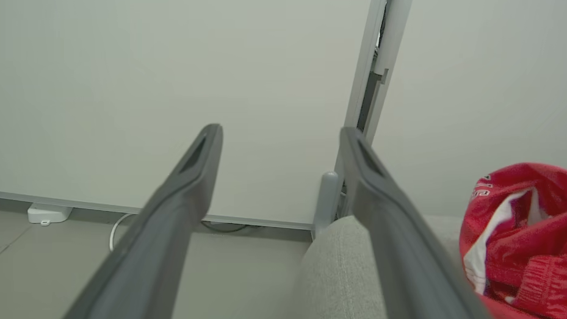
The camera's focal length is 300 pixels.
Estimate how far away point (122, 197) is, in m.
0.743
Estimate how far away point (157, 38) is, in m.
0.598
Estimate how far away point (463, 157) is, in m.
0.708
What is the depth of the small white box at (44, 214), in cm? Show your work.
Physical size ≈ 9.7 cm
Endpoints: (28, 212), (67, 217)
Size in pixels = √((67 - 28)² + (217 - 212)²) = 39 px
Depth = focal length · physical size / size in pixels = 300 · 9.7 / 39 = 74.6 cm
